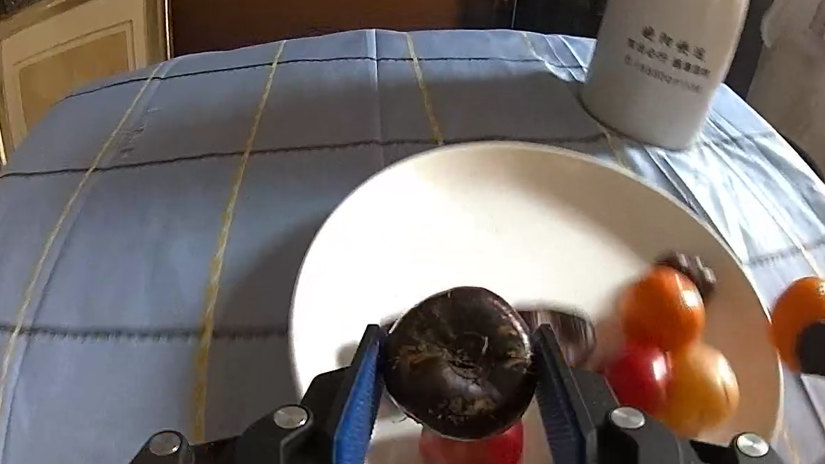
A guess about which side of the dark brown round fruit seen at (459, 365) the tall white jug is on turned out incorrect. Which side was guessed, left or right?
left
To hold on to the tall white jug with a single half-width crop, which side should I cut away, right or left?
left
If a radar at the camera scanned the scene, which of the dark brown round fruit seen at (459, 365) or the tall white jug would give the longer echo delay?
the tall white jug
